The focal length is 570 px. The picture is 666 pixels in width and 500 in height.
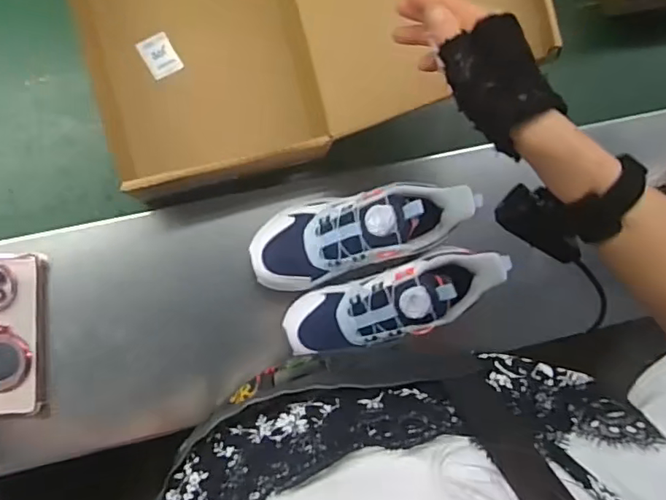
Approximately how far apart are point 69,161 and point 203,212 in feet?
0.49

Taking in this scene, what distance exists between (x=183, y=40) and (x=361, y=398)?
52.6 cm

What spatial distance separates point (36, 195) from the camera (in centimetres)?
62.3

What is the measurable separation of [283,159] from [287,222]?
63 mm

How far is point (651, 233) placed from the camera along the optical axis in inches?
15.78

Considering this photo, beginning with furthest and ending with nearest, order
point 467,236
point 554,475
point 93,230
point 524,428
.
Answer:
1. point 467,236
2. point 93,230
3. point 524,428
4. point 554,475

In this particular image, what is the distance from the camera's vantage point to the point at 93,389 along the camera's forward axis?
1.902 feet

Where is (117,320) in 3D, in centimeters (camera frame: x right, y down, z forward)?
(-24.3, 8.0, 64.2)

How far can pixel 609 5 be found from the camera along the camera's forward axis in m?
0.67

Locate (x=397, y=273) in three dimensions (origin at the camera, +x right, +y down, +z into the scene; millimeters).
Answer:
(64, 23, 561)

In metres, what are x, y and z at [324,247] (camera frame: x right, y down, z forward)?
(-0.009, -0.002, 0.567)

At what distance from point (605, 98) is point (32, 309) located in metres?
0.94

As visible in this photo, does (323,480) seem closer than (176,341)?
Yes

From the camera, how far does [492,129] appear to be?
1.237 feet

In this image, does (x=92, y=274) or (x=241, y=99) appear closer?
(x=92, y=274)

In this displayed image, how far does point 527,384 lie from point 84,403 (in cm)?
45.4

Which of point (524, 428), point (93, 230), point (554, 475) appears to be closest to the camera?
point (554, 475)

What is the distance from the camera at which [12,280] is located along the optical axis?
58.1 centimetres

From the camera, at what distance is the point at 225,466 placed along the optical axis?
12.16 inches

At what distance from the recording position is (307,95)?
705mm

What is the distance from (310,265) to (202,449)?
0.881 feet

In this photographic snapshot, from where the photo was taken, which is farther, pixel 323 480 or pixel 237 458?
pixel 237 458

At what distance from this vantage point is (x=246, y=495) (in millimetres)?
283
